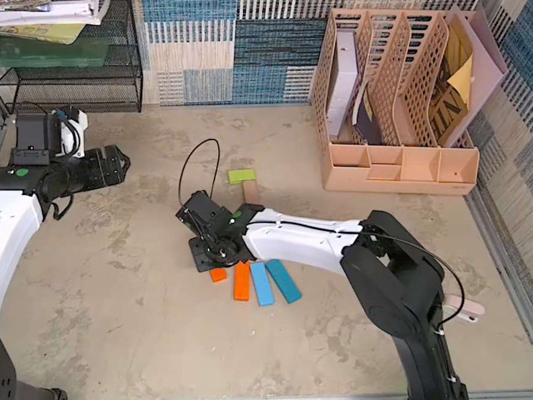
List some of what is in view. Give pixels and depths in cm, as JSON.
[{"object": "green block", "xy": [236, 176], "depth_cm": 108.8}, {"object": "yellow paper in organizer", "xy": [462, 80], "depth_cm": 91.8}, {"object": "black wire mesh shelf", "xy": [107, 87], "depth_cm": 121.4}, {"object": "green folder on shelf", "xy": [2, 51], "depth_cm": 101.2}]
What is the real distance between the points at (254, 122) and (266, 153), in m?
0.124
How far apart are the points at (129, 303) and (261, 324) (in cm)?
26.3
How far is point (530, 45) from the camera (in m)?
0.917
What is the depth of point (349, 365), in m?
0.828
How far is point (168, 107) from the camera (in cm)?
126.7
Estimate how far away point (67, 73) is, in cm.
117.6
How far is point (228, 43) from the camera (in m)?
1.118
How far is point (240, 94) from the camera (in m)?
1.251
